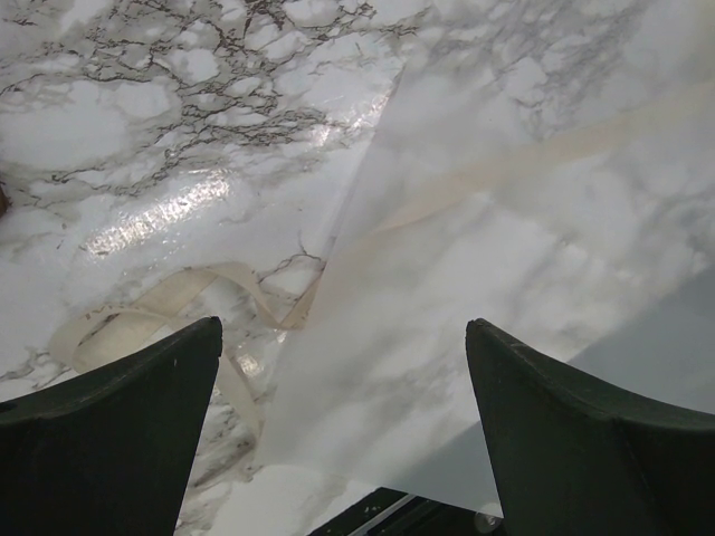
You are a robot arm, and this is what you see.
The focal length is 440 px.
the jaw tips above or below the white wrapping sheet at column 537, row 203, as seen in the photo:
Below.
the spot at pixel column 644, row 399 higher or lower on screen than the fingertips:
Lower.
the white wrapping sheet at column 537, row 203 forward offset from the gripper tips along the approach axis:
21.7 centimeters.
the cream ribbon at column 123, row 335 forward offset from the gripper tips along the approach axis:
7.8 centimeters.
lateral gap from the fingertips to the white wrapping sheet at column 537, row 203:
16.6 centimeters to the right.
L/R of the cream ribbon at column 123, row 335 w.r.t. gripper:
Left.
